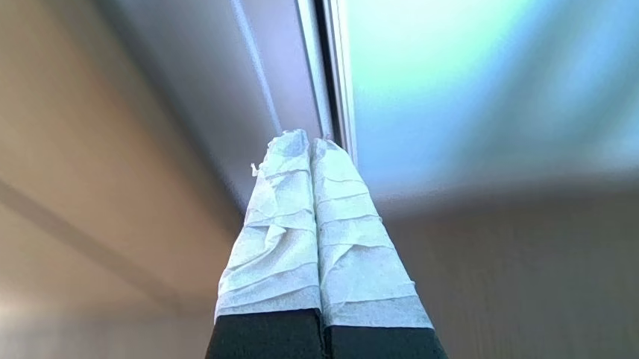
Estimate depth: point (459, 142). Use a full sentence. Point (459, 142) has a depth from the camera of 27.1 inches.
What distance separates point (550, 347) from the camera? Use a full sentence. The camera depth at point (550, 347) is 29.0 inches.
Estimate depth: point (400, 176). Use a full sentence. The z-distance from the camera to point (400, 176) is 29.7 inches.
